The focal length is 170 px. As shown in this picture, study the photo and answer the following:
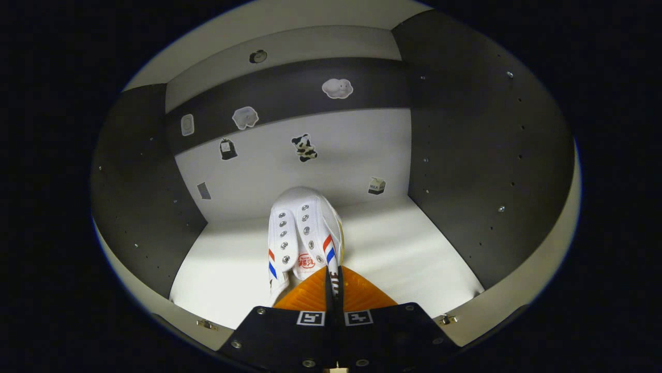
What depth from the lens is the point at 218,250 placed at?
0.829 feet

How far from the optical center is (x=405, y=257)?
8.32 inches

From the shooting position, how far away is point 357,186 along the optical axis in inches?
13.14

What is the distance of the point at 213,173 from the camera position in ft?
0.911

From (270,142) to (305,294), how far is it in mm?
264

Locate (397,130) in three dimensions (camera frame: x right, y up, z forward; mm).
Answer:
(123, 127, 276)

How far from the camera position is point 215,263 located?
223mm

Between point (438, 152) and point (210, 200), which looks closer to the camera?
point (438, 152)

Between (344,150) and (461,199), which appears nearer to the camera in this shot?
(461,199)

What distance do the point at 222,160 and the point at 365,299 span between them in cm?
33.3

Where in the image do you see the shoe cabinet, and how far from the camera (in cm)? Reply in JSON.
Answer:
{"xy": [465, 171], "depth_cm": 16.3}

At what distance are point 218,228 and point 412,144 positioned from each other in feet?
1.556

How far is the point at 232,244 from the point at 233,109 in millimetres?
287

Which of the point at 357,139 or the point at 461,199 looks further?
the point at 357,139

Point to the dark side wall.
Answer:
(481, 155)

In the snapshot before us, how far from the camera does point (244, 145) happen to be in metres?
0.260

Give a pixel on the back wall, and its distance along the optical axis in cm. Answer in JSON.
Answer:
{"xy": [289, 166], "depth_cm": 29.6}

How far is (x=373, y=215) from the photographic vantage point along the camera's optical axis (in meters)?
0.311

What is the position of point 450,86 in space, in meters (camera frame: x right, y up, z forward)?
(0.153, 0.153, 0.130)

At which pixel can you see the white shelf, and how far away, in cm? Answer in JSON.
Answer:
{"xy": [403, 259], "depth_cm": 21.0}

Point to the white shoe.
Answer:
(302, 233)

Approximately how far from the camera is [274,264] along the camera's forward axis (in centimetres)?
14.1
